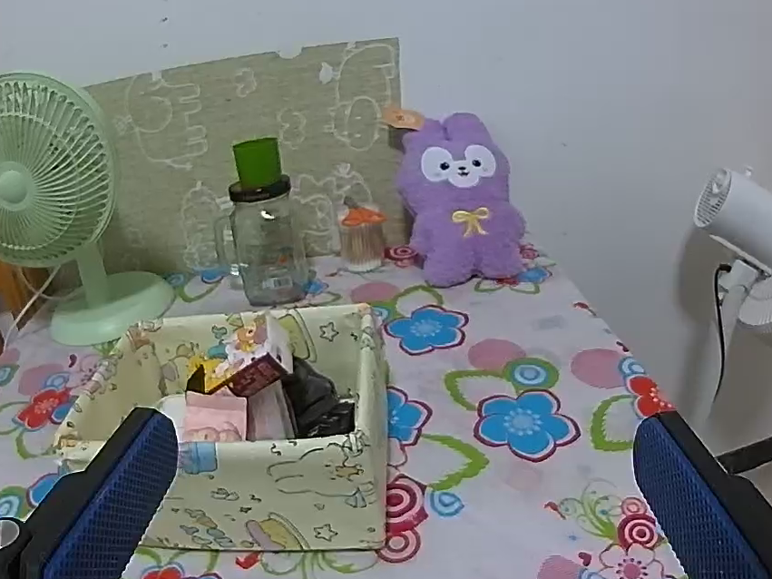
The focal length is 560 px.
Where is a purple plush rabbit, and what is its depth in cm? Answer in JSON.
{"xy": [455, 172], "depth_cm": 64.8}
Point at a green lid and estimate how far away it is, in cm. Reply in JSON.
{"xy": [259, 161], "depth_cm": 58.4}
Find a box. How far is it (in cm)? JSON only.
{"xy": [305, 492], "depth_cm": 28.5}
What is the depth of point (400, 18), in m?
0.67
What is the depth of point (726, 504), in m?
0.07
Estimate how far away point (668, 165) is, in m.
0.78
